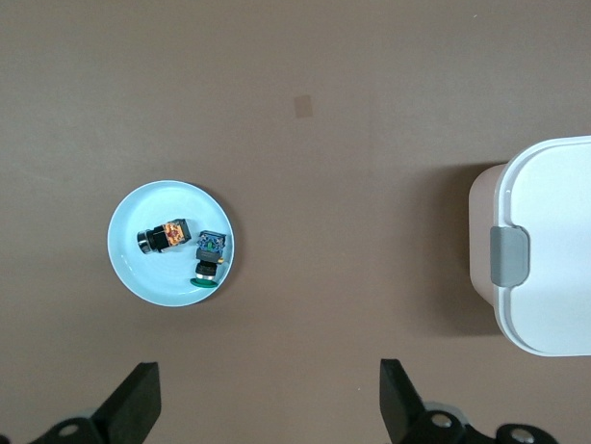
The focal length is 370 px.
[request] From the camera, how far is the white box at (552, 242)?
A) 387 millimetres B) 219 millimetres C) 1213 millimetres D) 685 millimetres
[reply] A)
[request] Distance of the blue-green switch at (209, 254) from the lens?
A) 341 millimetres B) 524 millimetres C) 144 millimetres D) 222 millimetres
[reply] B)
[request] Work out how far the orange switch at (165, 236) is from the camera's viewpoint.
A) 827 millimetres B) 523 millimetres
[reply] B)
[request] Quick one: depth of the light blue plate at (129, 271)?
A) 556 millimetres B) 1071 millimetres C) 2062 millimetres
[reply] A)
